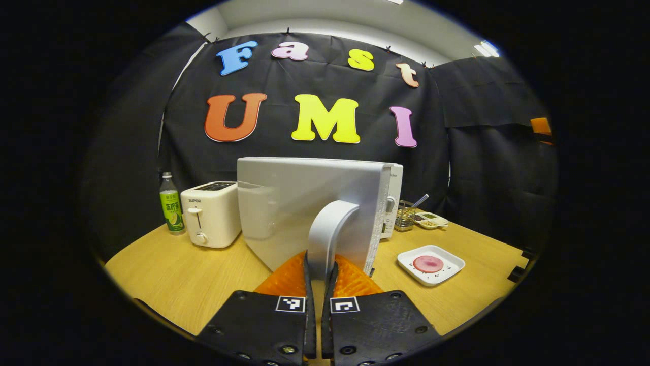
**Question:** what is distance of point 307,279 to the camera
Measure in mm. A rough figure will do. Write numbers in words.
**Answer:** Ninety-one millimetres

**Question:** Point 357,278 and point 396,263: which one is nearer to the camera?
**Answer:** Point 357,278

**Question:** What's the as-the-crow-flies distance from point 355,301 to point 396,263? Measure in mm. A rough figure will do. Write numbers in words.
**Answer:** Three hundred eighteen millimetres

**Question:** camera to point 298,296 longer than camera to point 247,287? Return a boolean.
**Answer:** False

